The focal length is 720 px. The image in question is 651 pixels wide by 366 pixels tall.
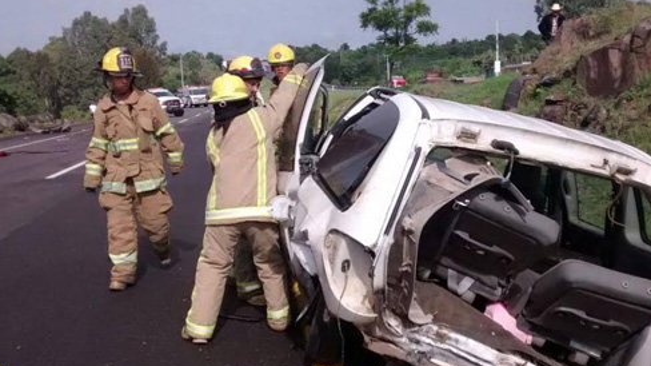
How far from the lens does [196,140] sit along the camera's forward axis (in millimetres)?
21056

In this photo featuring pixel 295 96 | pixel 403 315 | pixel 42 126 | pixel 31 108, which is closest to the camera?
pixel 403 315

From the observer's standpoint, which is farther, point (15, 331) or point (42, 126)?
point (42, 126)

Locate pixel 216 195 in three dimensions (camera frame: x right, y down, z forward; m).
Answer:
(-0.67, 0.08, 4.48)

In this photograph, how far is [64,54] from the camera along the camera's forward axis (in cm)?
5917

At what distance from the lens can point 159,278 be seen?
6.05 meters

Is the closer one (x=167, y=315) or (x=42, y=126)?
(x=167, y=315)

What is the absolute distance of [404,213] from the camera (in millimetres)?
3195

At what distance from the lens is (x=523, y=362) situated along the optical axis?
10.5ft

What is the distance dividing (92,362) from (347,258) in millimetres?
1988

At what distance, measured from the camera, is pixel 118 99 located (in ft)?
18.7

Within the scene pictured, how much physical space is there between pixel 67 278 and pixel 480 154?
4.13 meters

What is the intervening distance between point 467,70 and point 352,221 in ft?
99.9

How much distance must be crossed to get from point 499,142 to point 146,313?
10.2ft

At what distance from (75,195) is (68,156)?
6976 millimetres

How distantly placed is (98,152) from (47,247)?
213 centimetres

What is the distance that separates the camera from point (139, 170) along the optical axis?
5720 mm

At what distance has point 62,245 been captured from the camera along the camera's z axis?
24.3 feet

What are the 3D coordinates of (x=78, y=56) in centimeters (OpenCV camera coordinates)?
(-2013, -1028, 5943)

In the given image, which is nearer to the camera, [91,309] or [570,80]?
[91,309]

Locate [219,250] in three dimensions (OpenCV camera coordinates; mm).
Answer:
(-660, 420, 4518)

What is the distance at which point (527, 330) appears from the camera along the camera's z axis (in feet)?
11.7

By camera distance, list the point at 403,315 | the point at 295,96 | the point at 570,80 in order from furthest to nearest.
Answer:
the point at 570,80 > the point at 295,96 > the point at 403,315
